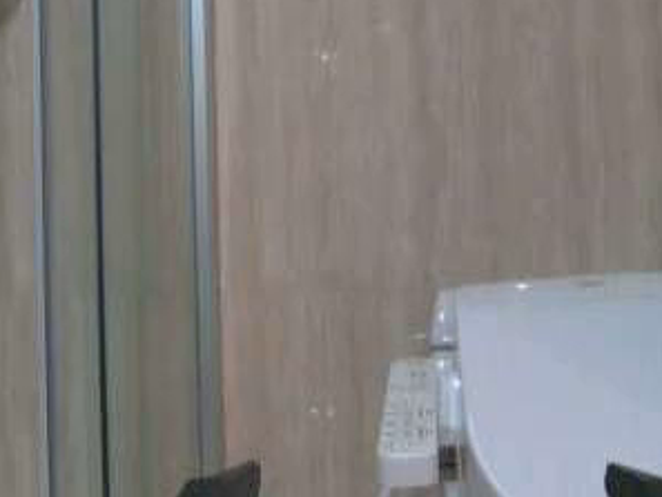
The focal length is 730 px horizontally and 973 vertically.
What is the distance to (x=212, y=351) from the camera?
4.129 feet

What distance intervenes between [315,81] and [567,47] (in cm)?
43.3

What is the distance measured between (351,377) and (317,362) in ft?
0.199

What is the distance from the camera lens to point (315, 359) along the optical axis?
1.247 meters

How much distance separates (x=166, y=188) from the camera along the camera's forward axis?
4.166ft

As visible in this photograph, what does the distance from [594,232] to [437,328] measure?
13.63 inches

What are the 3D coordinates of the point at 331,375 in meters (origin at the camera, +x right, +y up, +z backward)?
(0.006, -0.162, -1.244)

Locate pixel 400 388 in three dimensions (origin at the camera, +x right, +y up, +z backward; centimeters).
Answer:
(9.1, -13.3, -91.2)

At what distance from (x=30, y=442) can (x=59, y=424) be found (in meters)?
0.458

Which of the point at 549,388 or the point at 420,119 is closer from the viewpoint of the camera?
the point at 549,388

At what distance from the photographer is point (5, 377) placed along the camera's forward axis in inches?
50.75

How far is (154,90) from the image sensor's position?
127.7 centimetres

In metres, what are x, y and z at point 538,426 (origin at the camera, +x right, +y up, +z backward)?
(0.209, -0.133, -0.705)

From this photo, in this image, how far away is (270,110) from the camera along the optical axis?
1.256m

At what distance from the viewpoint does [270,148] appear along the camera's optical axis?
49.46 inches

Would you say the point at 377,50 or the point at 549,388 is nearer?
the point at 549,388

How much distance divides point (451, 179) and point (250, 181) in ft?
1.126

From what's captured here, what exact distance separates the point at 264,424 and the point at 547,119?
0.623 metres

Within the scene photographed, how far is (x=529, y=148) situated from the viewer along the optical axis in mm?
1209

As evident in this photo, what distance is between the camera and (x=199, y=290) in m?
1.255

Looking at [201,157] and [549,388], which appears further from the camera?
[201,157]
